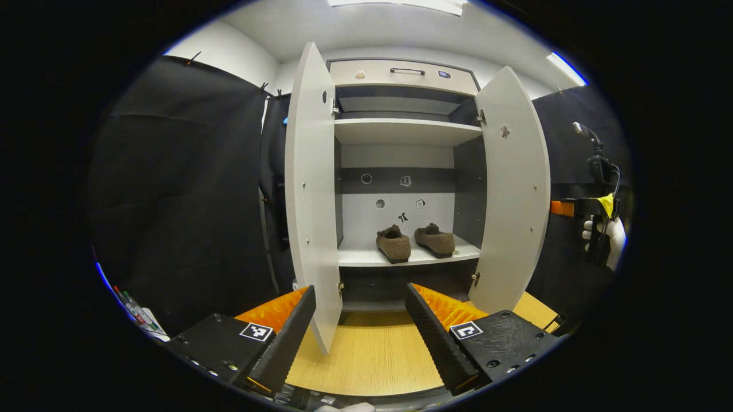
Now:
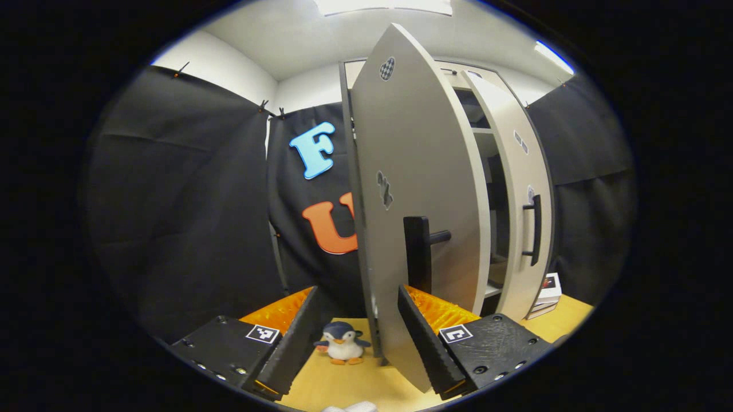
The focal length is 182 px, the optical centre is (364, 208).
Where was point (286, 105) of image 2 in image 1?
[284, 86]
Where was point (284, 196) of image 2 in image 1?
[274, 166]
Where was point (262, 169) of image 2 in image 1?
[257, 143]
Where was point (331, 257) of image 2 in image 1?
hidden
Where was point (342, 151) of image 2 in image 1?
hidden
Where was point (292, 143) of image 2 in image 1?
[285, 120]
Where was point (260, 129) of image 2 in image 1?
[259, 107]
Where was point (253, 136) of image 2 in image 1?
[252, 114]
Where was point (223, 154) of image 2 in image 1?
[224, 129]
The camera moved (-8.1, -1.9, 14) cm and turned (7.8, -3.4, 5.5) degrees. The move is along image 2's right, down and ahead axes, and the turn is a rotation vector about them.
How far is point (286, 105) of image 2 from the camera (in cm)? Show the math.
Match in image 1: (284, 86)
Lens distortion: too large to triangulate
Depth ≈ 135.3 cm
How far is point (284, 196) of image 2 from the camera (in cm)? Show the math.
Match in image 1: (274, 166)
Lens distortion: too large to triangulate
Depth ≈ 95.7 cm
